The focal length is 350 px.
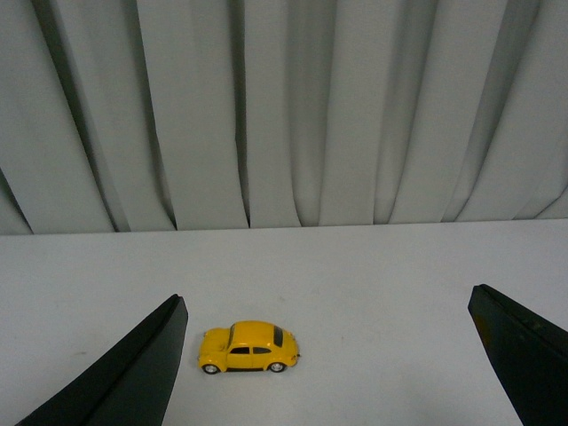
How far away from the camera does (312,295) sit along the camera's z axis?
488 millimetres

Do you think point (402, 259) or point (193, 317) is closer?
point (193, 317)

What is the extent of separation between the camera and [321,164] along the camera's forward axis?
0.552 m

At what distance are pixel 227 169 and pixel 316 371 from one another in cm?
30.9

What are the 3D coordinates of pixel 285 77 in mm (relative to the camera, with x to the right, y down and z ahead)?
(1, -179, 452)

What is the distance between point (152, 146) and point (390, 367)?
43.7cm

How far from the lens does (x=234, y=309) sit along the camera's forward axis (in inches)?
18.35

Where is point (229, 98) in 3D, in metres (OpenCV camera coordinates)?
(-0.073, -0.158, 0.472)

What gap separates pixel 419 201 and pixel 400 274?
14.5cm

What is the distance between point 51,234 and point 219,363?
1.408 ft

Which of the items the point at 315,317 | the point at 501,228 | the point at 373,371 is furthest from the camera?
the point at 501,228

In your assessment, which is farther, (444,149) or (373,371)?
(444,149)

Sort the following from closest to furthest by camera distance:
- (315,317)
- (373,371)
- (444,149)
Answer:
1. (373,371)
2. (315,317)
3. (444,149)

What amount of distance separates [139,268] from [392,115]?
1.443 feet

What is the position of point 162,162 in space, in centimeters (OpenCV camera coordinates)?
(-18.1, -8.1, 52.5)

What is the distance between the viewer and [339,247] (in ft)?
1.892

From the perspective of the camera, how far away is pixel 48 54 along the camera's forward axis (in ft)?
1.506

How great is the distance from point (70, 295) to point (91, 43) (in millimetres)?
333

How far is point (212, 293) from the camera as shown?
489mm

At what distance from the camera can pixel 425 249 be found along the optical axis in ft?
1.874

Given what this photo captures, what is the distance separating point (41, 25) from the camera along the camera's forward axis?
453mm

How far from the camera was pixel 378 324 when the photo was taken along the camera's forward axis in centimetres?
44.4

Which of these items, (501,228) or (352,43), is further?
(501,228)
